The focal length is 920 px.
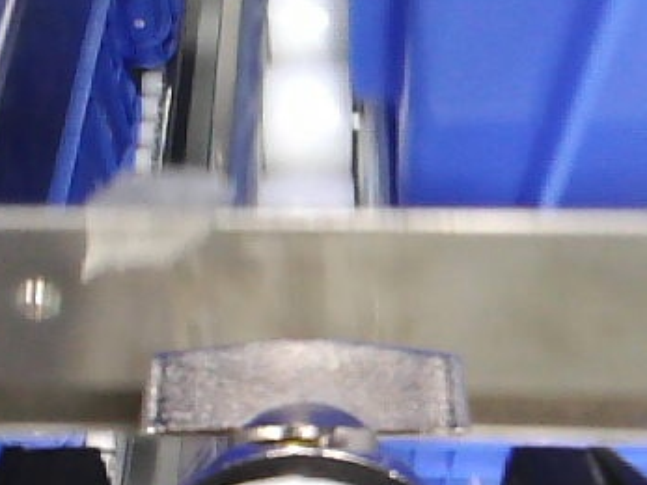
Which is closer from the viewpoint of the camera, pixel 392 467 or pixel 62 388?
pixel 392 467

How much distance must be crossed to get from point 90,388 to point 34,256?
0.04m

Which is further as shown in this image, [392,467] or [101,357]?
[101,357]

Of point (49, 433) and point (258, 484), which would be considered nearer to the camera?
point (258, 484)

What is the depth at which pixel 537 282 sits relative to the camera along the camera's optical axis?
0.723 feet

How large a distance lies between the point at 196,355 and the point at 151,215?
0.121 ft

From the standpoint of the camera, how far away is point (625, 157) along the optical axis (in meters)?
0.22

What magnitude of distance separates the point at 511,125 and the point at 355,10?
0.162 ft

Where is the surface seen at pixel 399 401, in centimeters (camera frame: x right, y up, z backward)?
(1.6, -3.3, -19.2)

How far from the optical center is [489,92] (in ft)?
0.69

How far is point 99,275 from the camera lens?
0.21 m

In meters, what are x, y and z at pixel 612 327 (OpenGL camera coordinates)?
(0.070, -0.021, -0.226)

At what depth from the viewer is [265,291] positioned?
214mm

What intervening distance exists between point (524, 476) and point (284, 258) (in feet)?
0.38

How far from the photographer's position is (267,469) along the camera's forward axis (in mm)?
100

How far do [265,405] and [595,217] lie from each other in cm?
9.3

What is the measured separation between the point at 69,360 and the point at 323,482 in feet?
0.45

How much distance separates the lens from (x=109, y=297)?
214mm

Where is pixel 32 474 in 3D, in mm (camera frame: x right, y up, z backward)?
(-32, -26, -102)

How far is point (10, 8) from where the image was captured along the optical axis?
24.0 centimetres

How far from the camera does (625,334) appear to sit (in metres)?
0.23
